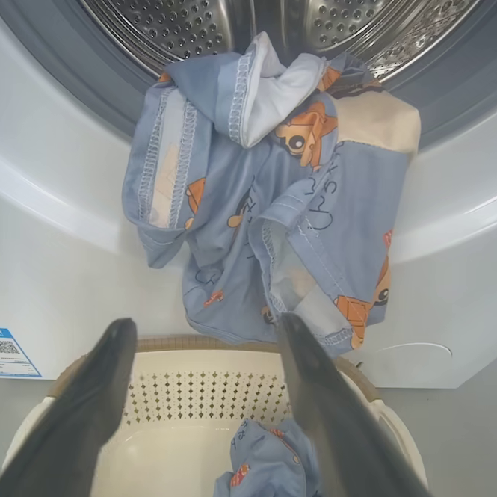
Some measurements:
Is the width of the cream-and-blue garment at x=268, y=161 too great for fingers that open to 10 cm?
yes

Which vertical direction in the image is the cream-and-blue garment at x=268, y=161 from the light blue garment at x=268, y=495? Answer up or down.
up

